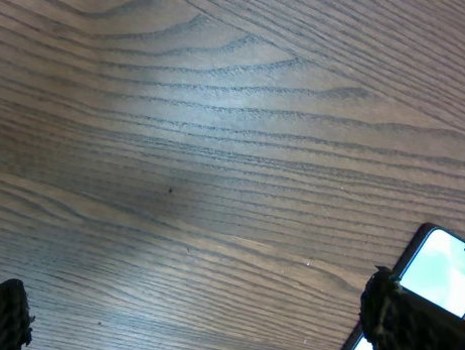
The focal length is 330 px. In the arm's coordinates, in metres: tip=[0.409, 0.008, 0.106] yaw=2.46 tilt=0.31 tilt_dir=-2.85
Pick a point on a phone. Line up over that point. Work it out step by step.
Phone: pixel (444, 268)
Going straight down, the gripper lands at: (154, 200)
Gap right in the image ≈ 0.216 m
Gap up in the image ≈ -0.058 m
Image right, in the arm's axes = (cos(yaw), sin(yaw)) = (cos(2.46), sin(2.46)) = (-0.777, 0.630)
Image up, in the arm's axes = (-sin(yaw), cos(yaw)) = (-0.630, -0.777)
Move = gap right * image right + gap up * image up = 0.216 * (-0.777, 0.630) + (-0.058) * (-0.630, -0.777) = (-0.131, 0.181) m
Target = tip + move = (0.409, 0.008) + (-0.131, 0.181) = (0.278, 0.189) m
Distance to move = sqrt((-0.131)^2 + 0.181^2) = 0.223 m
Lined up to begin with (within 0.02 m)? 0.223 >= 0.02, so no
